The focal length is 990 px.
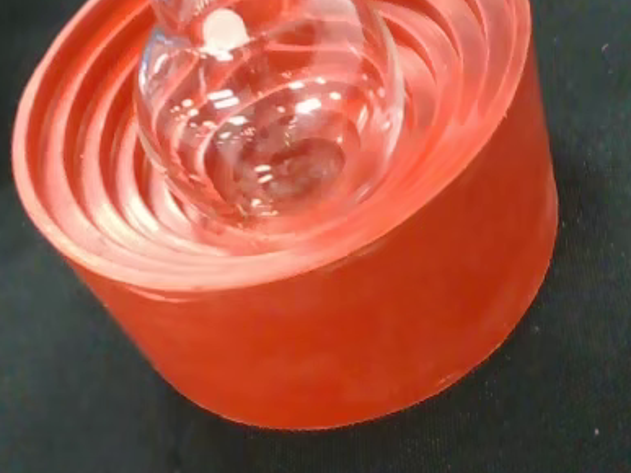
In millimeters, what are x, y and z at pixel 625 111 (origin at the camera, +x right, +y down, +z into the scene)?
(63, -26, 210)

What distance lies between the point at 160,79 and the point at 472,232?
6.0cm

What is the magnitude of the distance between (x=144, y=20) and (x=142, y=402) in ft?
0.253

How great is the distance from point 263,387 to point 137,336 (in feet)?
0.081

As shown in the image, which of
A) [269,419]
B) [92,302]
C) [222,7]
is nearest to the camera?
[222,7]

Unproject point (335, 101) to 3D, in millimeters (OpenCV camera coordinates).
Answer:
(3, -23, 171)

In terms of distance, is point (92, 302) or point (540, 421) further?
point (92, 302)

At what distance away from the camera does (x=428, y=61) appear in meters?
0.182

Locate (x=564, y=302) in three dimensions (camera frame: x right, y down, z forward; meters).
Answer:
(0.046, 0.012, 0.188)

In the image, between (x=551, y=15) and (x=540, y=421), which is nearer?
(x=540, y=421)

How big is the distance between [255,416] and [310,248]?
0.159 ft

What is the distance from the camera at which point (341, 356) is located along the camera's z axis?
16.5 centimetres

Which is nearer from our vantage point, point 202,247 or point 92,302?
point 202,247

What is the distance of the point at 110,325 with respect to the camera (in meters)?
0.213

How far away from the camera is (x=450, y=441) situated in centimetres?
17.7

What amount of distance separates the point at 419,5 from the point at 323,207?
0.138 feet

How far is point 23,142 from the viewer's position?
0.585 feet

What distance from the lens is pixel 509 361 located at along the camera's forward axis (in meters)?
0.183

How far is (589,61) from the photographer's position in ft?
0.726

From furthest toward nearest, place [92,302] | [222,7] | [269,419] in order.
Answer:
[92,302], [269,419], [222,7]

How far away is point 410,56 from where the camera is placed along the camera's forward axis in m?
0.187

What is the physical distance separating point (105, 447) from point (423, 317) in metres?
0.072

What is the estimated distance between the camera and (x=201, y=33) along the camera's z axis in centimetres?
16.4
